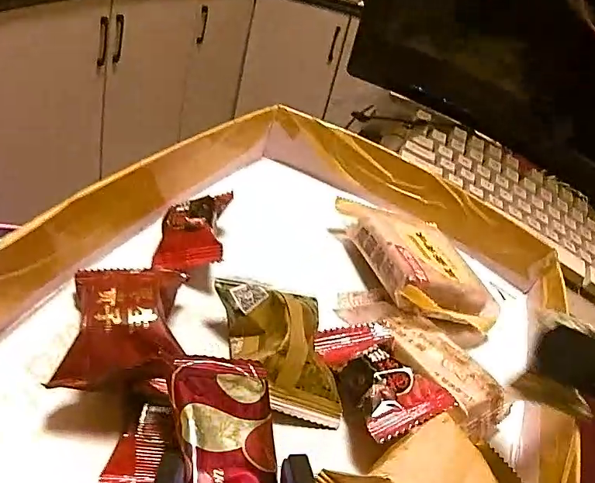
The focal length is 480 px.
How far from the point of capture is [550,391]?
0.142 meters

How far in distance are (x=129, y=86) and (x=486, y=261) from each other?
1116 mm

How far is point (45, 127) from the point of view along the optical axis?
960mm

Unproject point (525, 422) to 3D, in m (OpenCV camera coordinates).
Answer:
(0.119, 0.085, 0.212)

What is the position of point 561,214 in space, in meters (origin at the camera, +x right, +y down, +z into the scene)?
(0.249, -0.038, 0.406)

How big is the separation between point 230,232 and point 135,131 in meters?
1.159

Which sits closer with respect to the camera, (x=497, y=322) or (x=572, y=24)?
(x=497, y=322)

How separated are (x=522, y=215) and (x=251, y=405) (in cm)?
33.4

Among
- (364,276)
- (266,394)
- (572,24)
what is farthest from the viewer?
(572,24)

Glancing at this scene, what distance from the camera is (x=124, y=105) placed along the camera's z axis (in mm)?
1204

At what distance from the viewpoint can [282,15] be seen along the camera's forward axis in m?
1.613

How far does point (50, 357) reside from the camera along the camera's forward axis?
165 millimetres

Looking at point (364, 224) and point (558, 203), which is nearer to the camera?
point (364, 224)

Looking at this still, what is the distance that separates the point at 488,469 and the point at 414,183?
0.222m

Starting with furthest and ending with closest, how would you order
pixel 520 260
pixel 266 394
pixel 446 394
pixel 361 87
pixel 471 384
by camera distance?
pixel 361 87 > pixel 520 260 > pixel 471 384 > pixel 446 394 > pixel 266 394

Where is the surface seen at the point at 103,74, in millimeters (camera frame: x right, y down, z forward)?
(-455, -435, 1069)

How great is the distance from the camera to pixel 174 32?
4.168ft

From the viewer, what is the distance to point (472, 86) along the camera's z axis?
1.450 feet

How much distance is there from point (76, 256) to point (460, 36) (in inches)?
15.71

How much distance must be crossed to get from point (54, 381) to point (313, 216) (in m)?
0.204

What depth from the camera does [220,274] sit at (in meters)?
0.238

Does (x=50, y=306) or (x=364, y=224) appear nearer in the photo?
(x=50, y=306)

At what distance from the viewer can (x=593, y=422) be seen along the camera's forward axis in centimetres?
24.0
